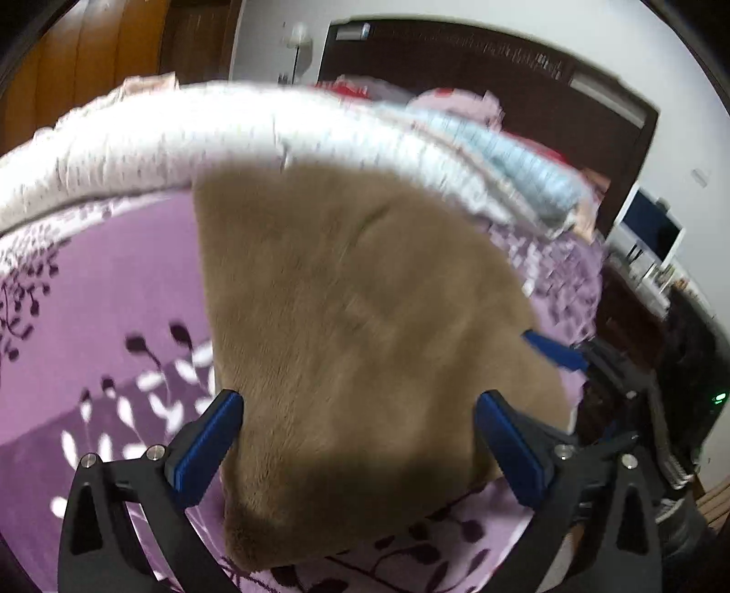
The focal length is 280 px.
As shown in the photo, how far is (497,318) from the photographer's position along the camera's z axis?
172 millimetres

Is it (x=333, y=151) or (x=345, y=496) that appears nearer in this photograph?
(x=345, y=496)

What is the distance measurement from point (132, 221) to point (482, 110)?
1031 millimetres

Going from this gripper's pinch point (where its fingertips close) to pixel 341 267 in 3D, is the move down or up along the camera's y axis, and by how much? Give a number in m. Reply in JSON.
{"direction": "up", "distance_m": 0.057}

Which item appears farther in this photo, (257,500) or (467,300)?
(467,300)

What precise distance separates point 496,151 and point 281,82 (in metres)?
1.942

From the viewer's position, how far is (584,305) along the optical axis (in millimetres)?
407

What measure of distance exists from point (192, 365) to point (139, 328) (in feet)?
0.231

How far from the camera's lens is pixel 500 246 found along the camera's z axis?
0.415m

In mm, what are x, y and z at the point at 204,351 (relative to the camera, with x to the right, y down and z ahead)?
(-122, 31, 196)

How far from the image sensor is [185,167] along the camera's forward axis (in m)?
0.315

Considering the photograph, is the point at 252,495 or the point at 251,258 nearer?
the point at 252,495

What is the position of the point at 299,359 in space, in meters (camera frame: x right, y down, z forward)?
(-0.026, 0.020, 0.117)

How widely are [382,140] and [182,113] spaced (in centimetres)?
31.9

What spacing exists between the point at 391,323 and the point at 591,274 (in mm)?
662

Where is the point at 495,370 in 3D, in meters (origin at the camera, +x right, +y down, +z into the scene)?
(0.079, 0.034, 0.145)

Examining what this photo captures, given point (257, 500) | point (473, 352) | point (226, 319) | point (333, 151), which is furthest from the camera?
point (333, 151)

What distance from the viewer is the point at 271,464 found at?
0.319 ft

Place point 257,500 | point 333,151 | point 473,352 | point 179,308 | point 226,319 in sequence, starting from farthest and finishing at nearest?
point 333,151 → point 179,308 → point 473,352 → point 226,319 → point 257,500

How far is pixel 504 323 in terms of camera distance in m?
0.173

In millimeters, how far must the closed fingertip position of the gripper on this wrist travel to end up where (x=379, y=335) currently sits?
26

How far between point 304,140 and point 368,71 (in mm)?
1291

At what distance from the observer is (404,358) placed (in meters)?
0.132

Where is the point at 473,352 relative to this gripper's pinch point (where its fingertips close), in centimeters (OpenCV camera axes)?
(6.4, -1.2, 1.6)

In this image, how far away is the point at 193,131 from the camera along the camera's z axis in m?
0.289

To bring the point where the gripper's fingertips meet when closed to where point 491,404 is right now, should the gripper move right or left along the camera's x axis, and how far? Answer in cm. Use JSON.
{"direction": "right", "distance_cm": 5.3}

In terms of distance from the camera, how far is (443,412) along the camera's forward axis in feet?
0.417
